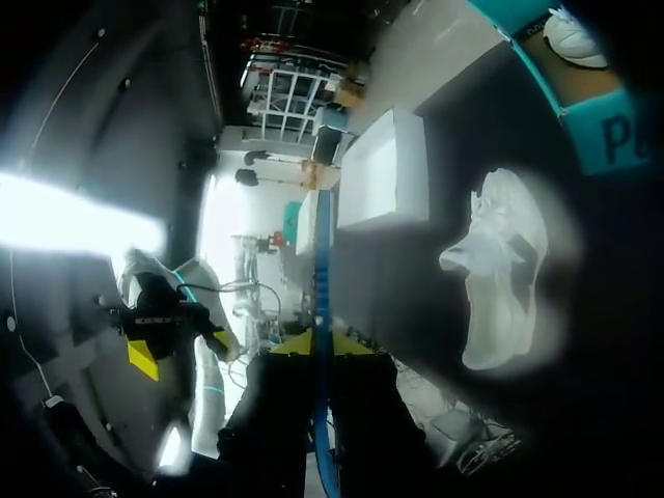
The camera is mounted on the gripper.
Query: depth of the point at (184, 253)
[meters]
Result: 4.098 m.
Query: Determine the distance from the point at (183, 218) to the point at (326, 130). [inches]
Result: 160.4 in.
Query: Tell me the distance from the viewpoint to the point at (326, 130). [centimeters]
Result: 148.5 cm.
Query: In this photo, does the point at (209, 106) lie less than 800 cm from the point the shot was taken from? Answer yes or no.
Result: Yes.
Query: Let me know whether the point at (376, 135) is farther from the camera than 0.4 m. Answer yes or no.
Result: Yes.
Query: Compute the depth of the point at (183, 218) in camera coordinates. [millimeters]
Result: 4068 mm.
